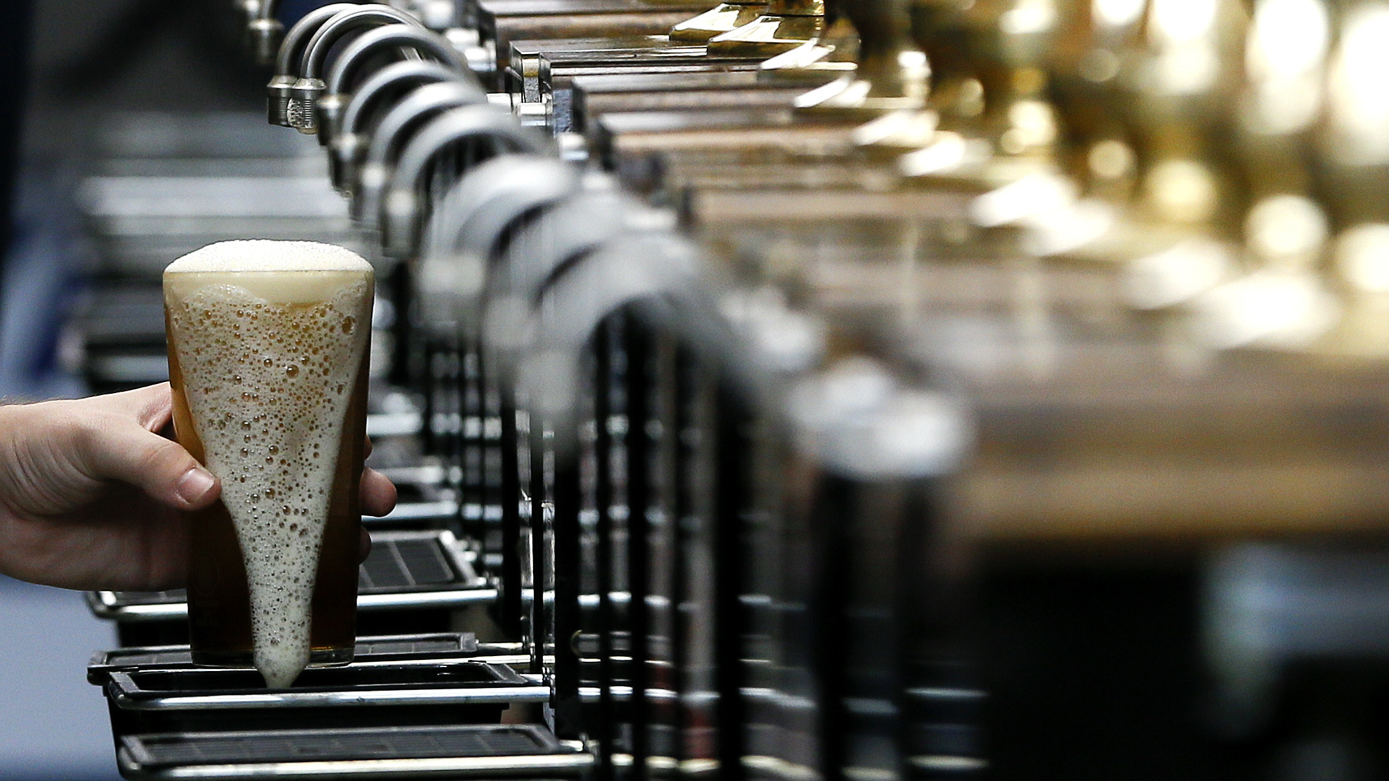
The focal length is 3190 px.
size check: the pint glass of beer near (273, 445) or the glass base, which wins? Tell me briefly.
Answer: the pint glass of beer
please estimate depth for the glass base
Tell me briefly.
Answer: The depth is 1.26 m.
